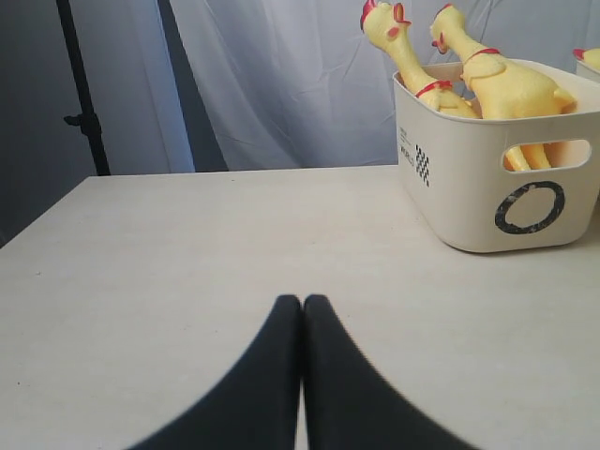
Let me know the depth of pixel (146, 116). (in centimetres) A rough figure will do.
roughly 105 centimetres
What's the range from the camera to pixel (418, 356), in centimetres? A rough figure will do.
roughly 36 centimetres
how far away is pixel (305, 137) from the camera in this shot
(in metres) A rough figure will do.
roughly 0.90 metres
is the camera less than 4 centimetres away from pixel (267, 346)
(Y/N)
N
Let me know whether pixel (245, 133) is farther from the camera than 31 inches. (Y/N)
Y
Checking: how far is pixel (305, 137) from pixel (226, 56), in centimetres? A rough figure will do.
roughly 21 centimetres
